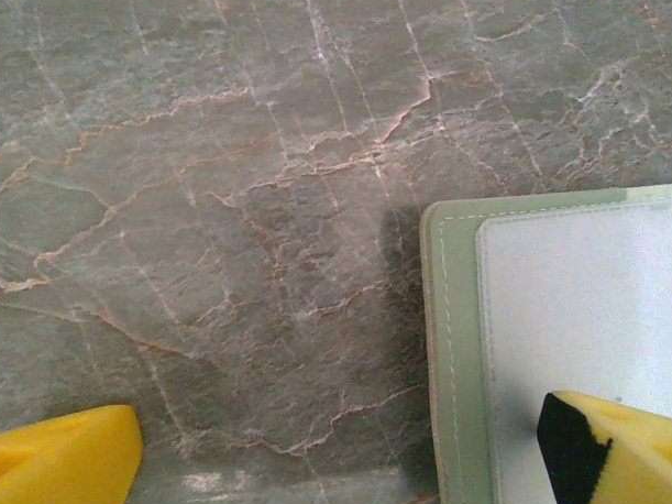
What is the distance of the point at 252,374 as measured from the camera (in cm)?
9.9

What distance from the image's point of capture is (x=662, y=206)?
106 millimetres

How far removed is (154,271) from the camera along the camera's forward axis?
94 millimetres

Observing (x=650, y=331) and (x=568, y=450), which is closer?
(x=568, y=450)

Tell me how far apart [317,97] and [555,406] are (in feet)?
0.271

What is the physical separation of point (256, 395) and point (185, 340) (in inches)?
0.81

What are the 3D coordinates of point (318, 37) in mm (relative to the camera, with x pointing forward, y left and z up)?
(97, 4, 48)

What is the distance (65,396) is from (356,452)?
6.7cm

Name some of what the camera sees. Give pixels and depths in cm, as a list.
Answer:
- pale rectangle (590,309): 10.3 cm

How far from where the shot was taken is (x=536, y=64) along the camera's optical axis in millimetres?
105

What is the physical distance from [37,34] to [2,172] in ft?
0.096

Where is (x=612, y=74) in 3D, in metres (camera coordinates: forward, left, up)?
(0.109, -0.069, 0.045)

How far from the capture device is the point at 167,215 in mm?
94

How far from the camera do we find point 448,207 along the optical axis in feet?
0.312

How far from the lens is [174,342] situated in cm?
9.5

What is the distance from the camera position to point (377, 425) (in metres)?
0.104
